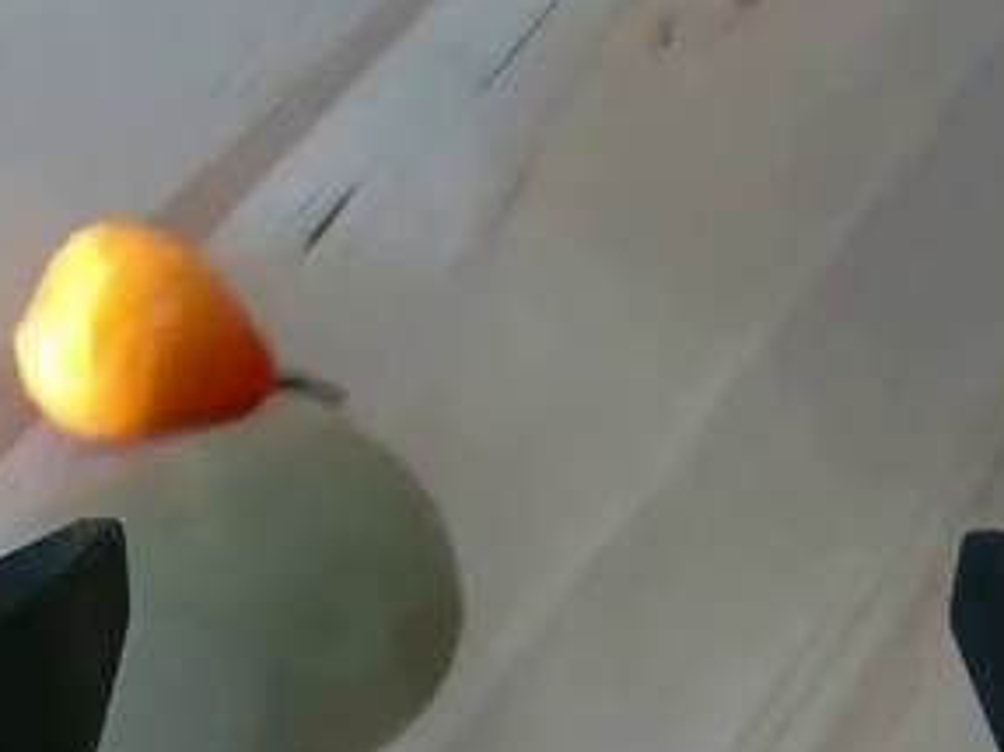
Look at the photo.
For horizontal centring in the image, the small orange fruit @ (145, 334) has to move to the right.
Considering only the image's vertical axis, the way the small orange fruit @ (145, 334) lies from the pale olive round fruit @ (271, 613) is up.
